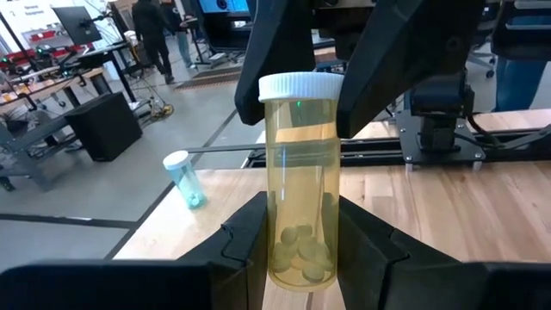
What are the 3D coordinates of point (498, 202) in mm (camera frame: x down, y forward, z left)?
(65, 398, -320)

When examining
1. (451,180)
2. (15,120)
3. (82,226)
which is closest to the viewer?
(451,180)

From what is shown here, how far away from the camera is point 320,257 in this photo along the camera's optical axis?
0.284 feet

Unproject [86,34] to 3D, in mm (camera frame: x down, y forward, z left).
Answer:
(-1559, 3507, 2425)

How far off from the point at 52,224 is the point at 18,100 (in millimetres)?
1323

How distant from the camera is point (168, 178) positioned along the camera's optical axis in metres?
2.378

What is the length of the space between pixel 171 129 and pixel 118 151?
630 millimetres

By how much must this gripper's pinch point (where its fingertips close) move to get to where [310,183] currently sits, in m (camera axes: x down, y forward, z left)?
(-0.011, -0.025, 0.000)

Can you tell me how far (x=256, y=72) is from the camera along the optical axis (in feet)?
0.339

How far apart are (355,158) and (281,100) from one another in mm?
488

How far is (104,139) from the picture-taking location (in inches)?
113.55

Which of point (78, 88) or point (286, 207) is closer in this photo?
point (286, 207)

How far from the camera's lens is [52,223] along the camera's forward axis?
7.163 ft

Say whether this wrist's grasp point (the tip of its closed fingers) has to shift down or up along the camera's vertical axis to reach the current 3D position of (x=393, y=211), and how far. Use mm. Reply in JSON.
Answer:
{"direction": "down", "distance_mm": 64}

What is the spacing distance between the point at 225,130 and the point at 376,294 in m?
2.984

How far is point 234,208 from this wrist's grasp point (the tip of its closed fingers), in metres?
0.186

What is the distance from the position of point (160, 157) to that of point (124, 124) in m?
0.755

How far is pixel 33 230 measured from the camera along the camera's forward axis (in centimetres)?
215.7

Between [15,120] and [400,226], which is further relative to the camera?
[15,120]

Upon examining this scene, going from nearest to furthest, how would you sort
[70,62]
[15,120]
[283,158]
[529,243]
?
1. [283,158]
2. [529,243]
3. [15,120]
4. [70,62]

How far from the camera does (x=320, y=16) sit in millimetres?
151

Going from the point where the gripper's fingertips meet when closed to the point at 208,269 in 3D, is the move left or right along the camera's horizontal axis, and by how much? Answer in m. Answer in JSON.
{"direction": "left", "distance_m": 0.019}

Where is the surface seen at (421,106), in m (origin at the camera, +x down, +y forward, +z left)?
(-0.085, 0.463, -0.241)

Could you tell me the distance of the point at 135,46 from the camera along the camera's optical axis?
14.850 feet

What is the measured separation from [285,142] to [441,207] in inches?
16.46

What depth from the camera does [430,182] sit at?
18.28 inches
